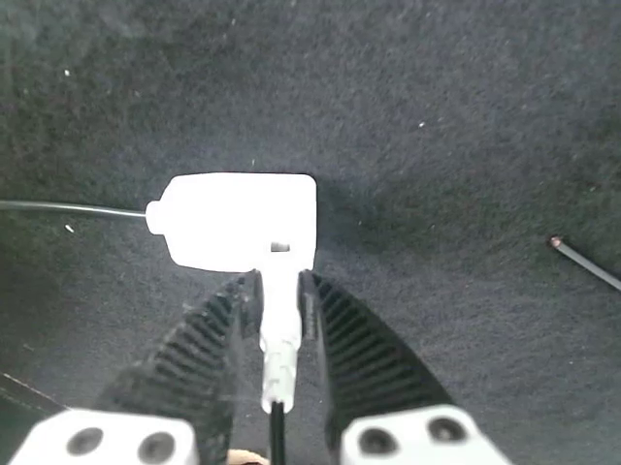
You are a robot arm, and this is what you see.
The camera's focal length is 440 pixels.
> Find out if the white plug located at (278, 339) is farther than 20 cm from the camera
Write 1 for yes and 0 for no.
0
> What's the distance between the white plug located at (278, 339) and the outlet socket located at (238, 221)? [centimetres]
Straight line: 4.1 cm.
> What's the distance to the outlet socket located at (238, 221) from the camera position? [centimetres]
Depth: 14.0 cm.
> What's the as-the-crow-flies distance from the spot at (235, 307) to the spot at (68, 38)? [centimetres]
I'd say 8.9 cm.
> Looking at this photo, is the spot at (565, 116) or the spot at (518, 226) farther from where the picture was taken?
The more distant is the spot at (518, 226).
